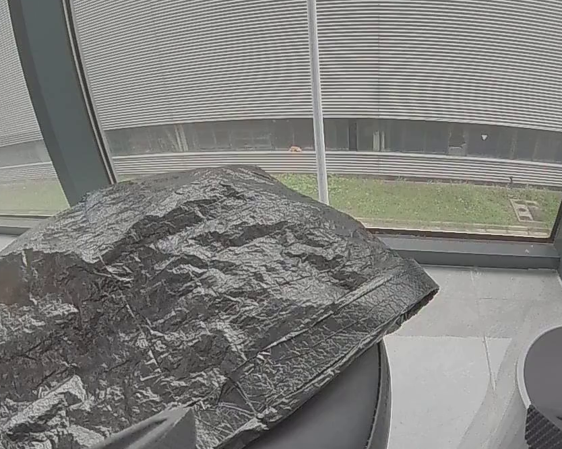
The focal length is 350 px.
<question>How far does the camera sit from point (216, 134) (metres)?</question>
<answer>Close to 0.982 metres.</answer>
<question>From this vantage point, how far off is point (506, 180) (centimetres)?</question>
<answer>Its depth is about 79.3 centimetres.</answer>
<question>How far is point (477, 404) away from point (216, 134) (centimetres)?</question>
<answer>Around 91.9 centimetres.</answer>
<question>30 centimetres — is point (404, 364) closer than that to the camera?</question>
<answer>no</answer>
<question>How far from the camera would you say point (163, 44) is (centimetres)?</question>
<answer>It's 87.8 centimetres away.</answer>
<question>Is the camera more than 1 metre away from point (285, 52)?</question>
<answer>no</answer>
